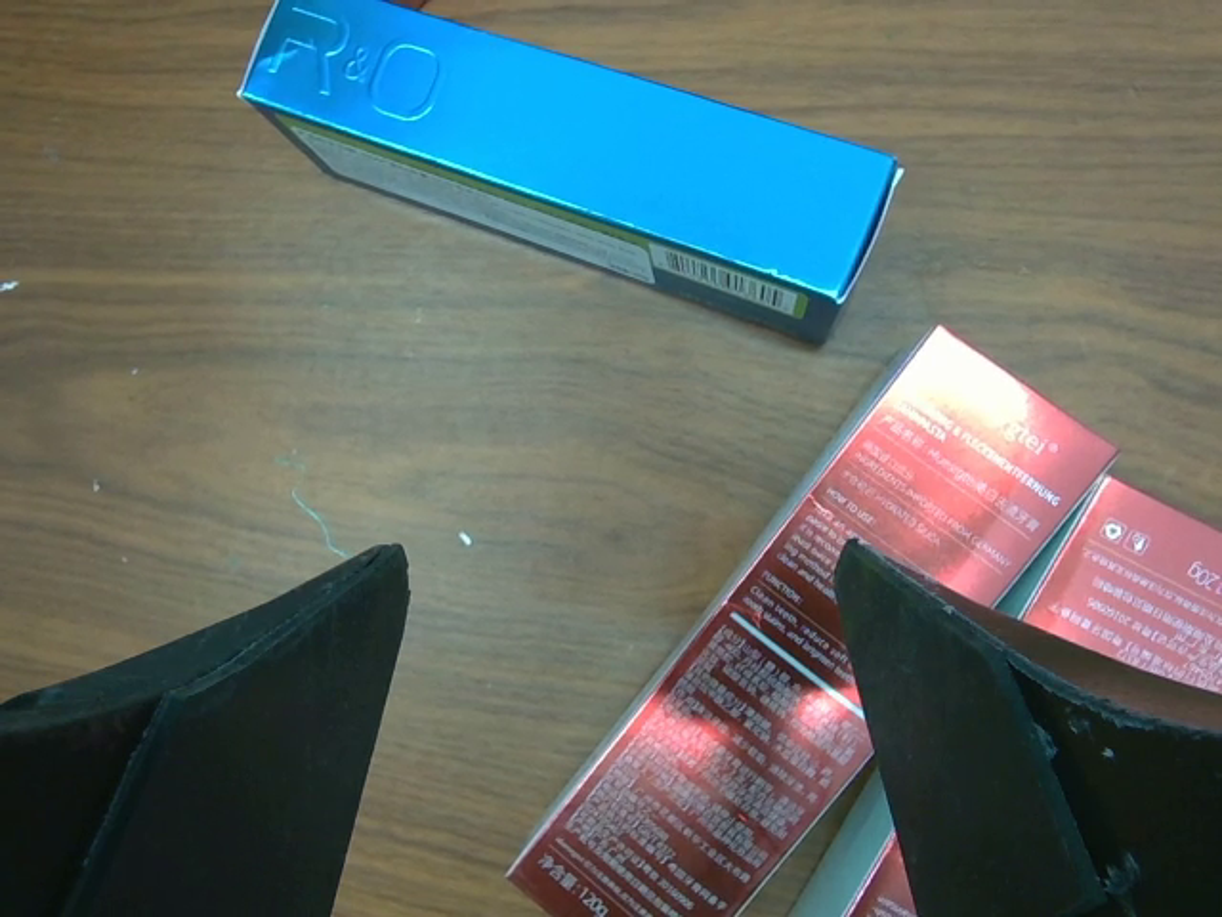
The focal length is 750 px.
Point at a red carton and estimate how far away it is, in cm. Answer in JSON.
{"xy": [957, 472], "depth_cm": 19.1}
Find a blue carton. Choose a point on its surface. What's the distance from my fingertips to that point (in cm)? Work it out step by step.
Where the fingertips would meet: at (619, 560), depth ≈ 14.9 cm
Blue carton: at (739, 211), depth ≈ 19.4 cm
Ahead = object depth - fingertip depth = 19.4 - 14.9 = 4.5 cm
Right of the fingertips ≈ 3.1 cm
Down from the fingertips ≈ -8.5 cm
Straight-line distance = √(ahead² + right² + down²) = √(4.5² + 3.1² + (-8.5)²) = 10.1 cm
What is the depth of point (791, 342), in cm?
23.9
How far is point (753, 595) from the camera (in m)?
0.200
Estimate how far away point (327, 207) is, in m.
0.268
